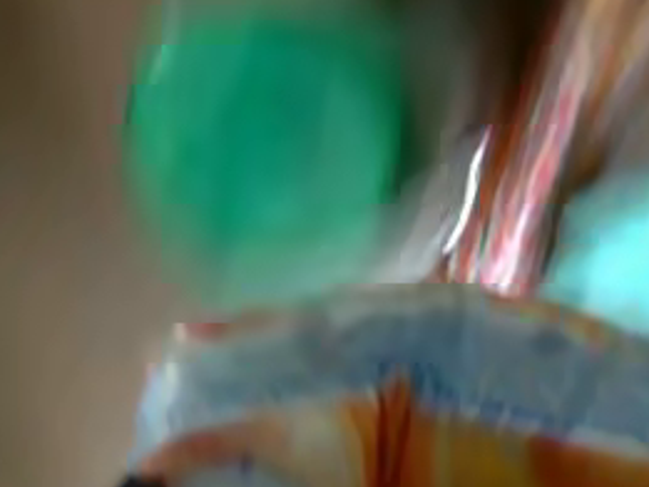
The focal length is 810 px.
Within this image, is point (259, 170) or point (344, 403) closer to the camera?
point (344, 403)

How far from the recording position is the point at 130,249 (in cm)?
30.7

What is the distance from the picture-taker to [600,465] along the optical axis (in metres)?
0.07

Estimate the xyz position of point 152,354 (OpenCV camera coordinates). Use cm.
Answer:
(-6.4, 4.1, 31.7)

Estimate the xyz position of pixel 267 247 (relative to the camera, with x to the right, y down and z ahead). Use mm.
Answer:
(-12, 0, 174)

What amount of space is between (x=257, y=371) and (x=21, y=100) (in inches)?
10.50

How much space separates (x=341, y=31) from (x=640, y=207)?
3.21 inches

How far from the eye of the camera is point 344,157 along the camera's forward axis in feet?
0.51

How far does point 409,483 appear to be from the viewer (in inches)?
2.79

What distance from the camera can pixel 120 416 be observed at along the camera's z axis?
336 millimetres

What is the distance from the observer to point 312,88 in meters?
0.15

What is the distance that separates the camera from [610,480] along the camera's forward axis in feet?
0.23

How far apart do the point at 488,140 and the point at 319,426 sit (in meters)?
0.15

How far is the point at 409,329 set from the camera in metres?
0.08

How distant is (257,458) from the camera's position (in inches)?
2.84

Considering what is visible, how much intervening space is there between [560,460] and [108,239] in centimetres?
26.1

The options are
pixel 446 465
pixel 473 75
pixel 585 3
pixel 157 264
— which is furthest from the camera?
pixel 157 264

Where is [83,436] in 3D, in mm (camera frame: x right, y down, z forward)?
(-99, 79, 351)

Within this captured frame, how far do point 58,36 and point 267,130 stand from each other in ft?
0.53

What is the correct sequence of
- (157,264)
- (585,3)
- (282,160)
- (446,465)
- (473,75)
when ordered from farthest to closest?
1. (157,264)
2. (473,75)
3. (585,3)
4. (282,160)
5. (446,465)

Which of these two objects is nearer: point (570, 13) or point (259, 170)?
point (259, 170)

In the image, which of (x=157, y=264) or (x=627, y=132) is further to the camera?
(x=157, y=264)
